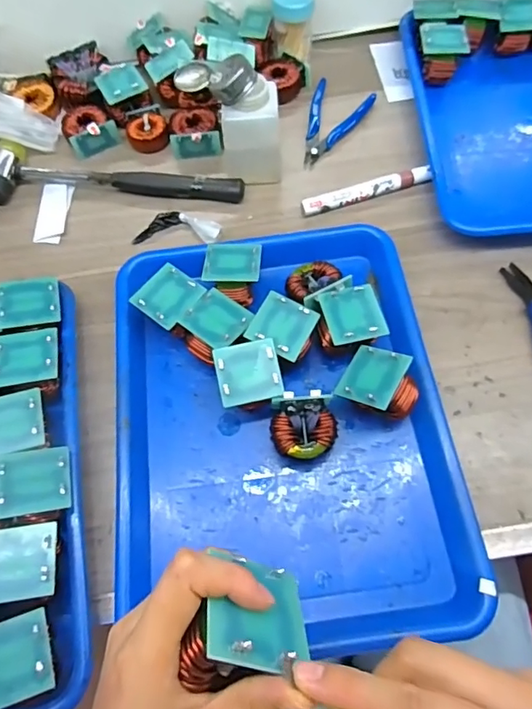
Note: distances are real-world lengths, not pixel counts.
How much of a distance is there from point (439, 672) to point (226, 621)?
3.18 inches

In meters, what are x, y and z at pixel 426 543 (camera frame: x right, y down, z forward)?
(0.115, 0.135, 0.352)

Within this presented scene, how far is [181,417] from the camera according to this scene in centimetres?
40.3

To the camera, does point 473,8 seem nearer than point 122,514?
No

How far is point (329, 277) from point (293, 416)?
127 millimetres

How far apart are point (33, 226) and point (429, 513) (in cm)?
45.9

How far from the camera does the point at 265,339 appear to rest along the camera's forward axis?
37.7 centimetres

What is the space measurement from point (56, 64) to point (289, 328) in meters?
0.426

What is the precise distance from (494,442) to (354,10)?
0.509 m

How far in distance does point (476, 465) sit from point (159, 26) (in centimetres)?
55.6

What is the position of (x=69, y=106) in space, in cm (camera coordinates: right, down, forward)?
(-21.9, -27.7, 54.8)

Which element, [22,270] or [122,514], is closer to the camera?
[122,514]

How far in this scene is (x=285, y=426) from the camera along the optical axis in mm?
363

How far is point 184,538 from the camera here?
14.28 inches

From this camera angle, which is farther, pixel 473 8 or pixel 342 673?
pixel 473 8

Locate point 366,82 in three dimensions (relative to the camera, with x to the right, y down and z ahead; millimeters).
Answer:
(118, -319, 576)

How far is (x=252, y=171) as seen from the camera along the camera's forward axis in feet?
1.679

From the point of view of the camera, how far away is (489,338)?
427 millimetres

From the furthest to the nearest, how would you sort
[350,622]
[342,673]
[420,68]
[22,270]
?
[420,68], [22,270], [350,622], [342,673]

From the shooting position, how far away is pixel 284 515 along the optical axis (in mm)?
366

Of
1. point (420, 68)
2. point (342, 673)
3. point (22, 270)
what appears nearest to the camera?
point (342, 673)

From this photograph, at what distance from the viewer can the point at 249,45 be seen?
0.541 m

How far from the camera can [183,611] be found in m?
0.187
